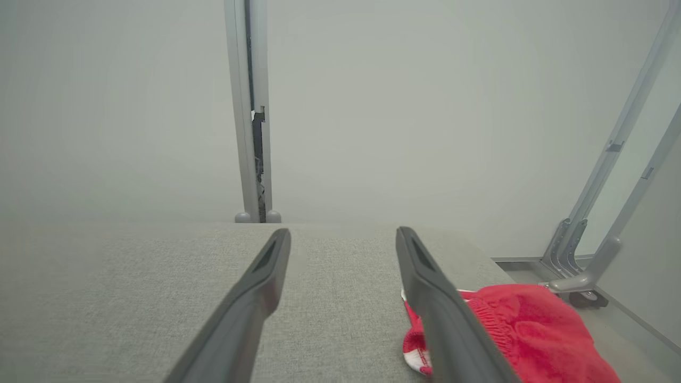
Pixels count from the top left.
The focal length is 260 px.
(1) The spot at <623, 117>: how much farther than the spot at <502, 51>?
Solution: 11.0 centimeters
(2) The spot at <578, 181>: how much farther than the spot at <126, 83>?
Solution: 26.3 centimeters
(3) The spot at <366, 41>: how much farther than the spot at <415, 277>?
Solution: 47.6 centimeters
(4) I need the actual distance from the pale wall at pixel <425, 106> to the slim metal post at pixel <247, 132>, not the on-screen one.
Solution: 43.1 centimeters
(5) Work out how far the slim metal post at pixel <247, 132> is from the camera's viewpoint.
Solution: 61.4 centimeters
